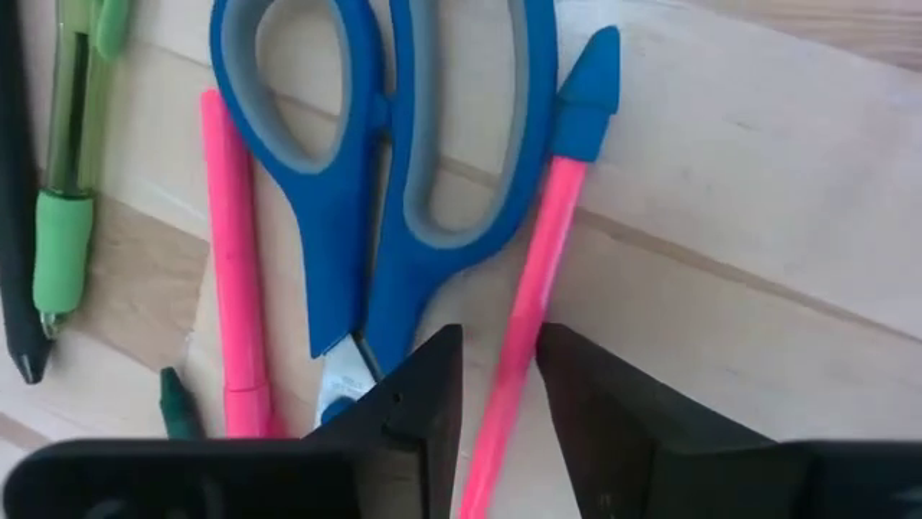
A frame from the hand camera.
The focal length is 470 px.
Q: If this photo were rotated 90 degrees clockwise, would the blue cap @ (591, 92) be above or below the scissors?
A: below
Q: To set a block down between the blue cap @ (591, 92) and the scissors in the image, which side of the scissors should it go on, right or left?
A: right
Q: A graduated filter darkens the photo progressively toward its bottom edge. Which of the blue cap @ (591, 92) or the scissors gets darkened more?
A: the scissors
